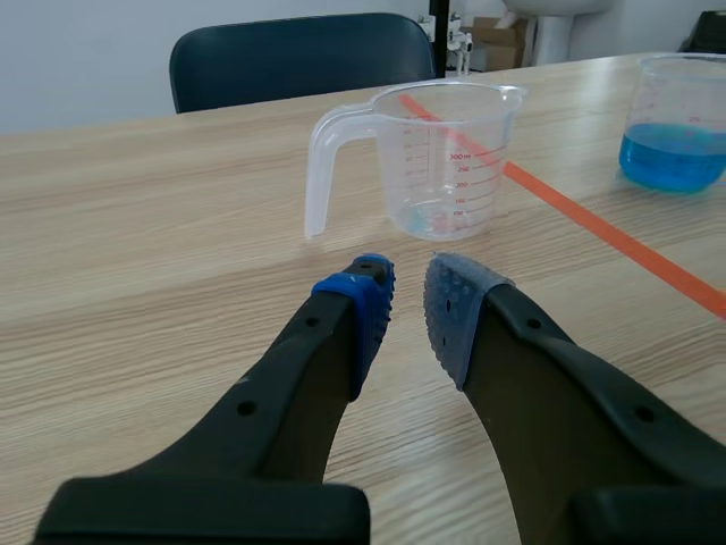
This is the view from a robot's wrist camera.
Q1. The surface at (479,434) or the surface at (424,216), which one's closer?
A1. The surface at (479,434)

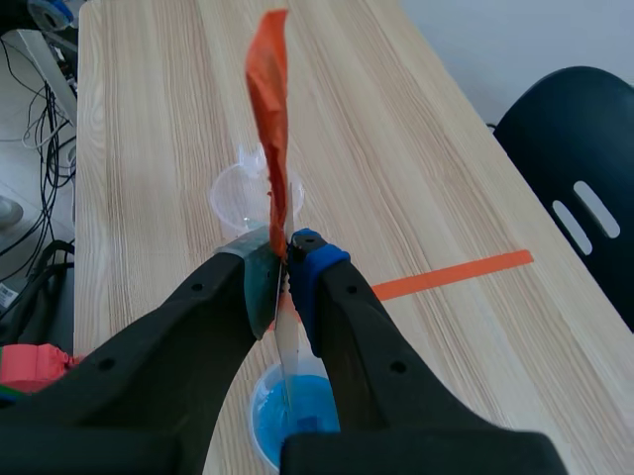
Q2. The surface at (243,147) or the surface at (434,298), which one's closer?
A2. The surface at (434,298)

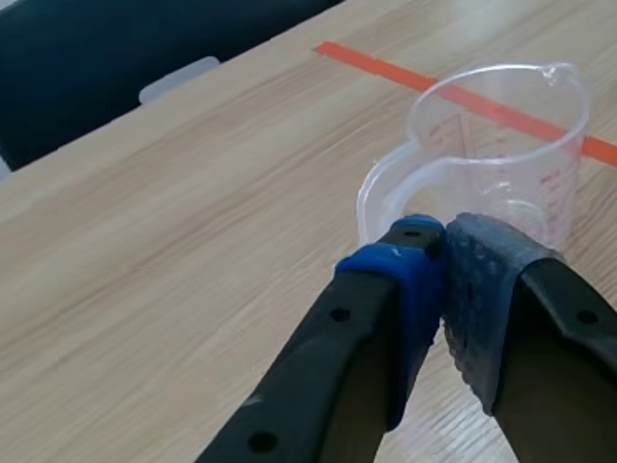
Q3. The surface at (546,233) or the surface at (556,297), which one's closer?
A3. The surface at (556,297)

